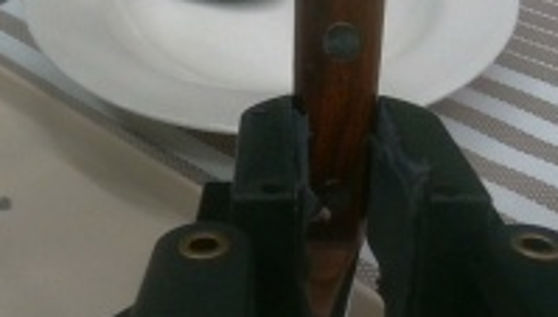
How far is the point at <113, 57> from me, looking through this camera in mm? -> 234 mm
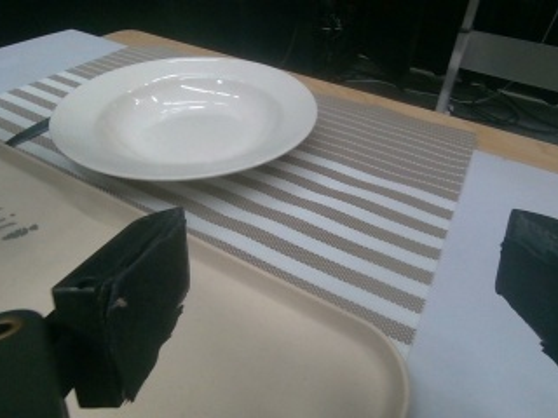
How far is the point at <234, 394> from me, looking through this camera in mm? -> 179 mm
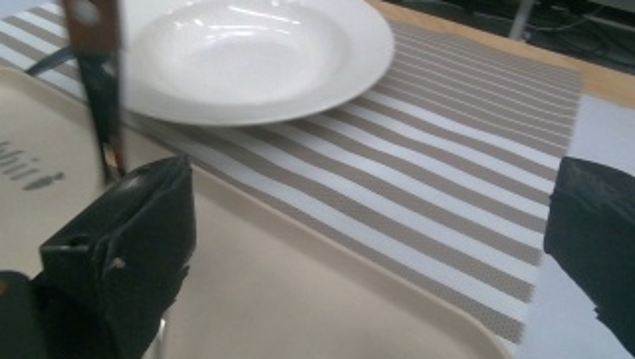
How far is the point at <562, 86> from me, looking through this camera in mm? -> 332 mm
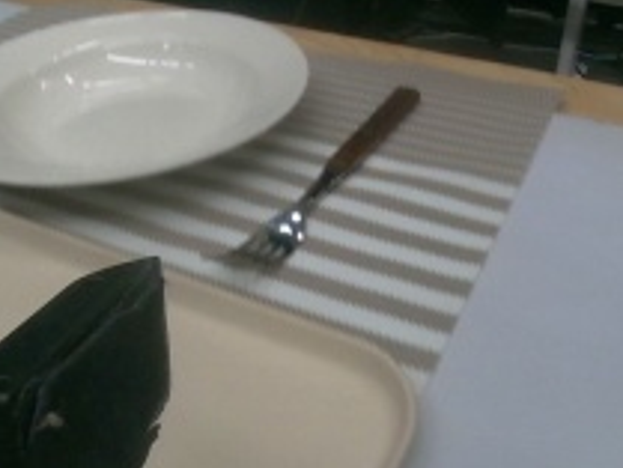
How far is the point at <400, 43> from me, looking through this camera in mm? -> 2023 mm
